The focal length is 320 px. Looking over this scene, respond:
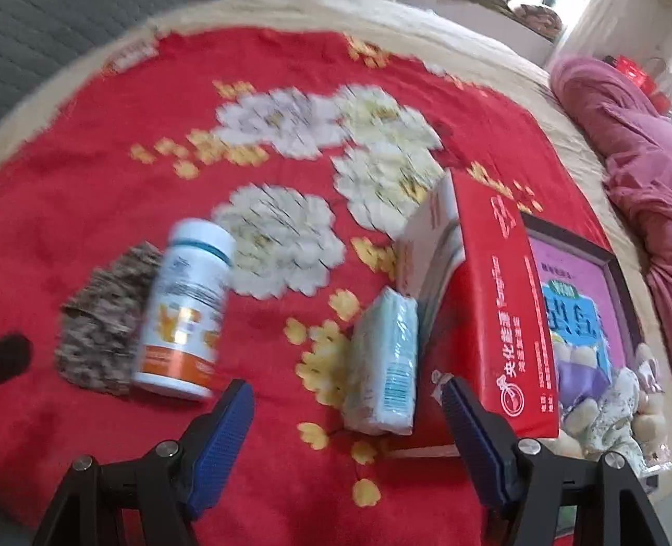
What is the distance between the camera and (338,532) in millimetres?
130

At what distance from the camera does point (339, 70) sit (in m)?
0.445

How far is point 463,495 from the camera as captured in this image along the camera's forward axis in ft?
0.531

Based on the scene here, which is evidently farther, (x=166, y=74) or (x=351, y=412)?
(x=166, y=74)

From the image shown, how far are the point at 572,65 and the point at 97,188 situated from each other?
1.205m

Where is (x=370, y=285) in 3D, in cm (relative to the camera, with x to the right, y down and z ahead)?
(2.6, 0.9, 23.9)

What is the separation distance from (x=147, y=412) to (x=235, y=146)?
0.260 m

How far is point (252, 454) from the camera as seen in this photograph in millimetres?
154

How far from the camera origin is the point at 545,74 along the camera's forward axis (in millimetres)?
1111

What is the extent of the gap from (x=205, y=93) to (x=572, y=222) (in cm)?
54.2

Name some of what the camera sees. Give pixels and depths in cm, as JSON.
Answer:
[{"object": "pink framed board", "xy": [584, 298], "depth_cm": 28.5}, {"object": "red box", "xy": [495, 309], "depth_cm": 14.9}, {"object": "leopard-print scrunchie", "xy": [101, 325], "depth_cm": 15.0}, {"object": "white pill bottle", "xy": [181, 319], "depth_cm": 16.1}, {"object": "small tissue pack", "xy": [385, 366], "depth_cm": 15.6}]

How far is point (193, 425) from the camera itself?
0.277 ft

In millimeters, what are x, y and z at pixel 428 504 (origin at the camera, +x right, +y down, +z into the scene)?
(56, 142, 154)

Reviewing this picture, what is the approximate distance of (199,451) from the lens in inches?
2.85

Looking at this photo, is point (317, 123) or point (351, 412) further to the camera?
point (317, 123)

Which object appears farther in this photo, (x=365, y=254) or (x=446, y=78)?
(x=446, y=78)

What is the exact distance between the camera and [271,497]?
13.9 centimetres

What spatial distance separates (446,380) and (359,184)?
20.6cm
